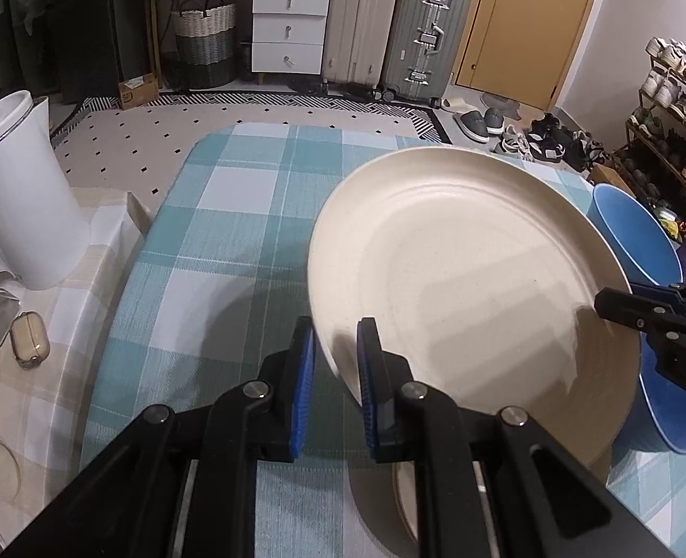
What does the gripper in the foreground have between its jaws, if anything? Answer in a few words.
The rim of a cream plate
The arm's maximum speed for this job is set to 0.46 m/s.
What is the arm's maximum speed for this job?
The arm's maximum speed is 0.46 m/s.
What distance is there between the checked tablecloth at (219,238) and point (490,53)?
284 cm.
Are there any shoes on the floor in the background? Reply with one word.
Yes
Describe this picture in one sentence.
A black gripper holds a cream plate tilted above a table with a blue and white checked cloth, with suitcases, drawers and shoes in the background.
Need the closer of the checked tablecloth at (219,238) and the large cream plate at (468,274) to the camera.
The large cream plate.
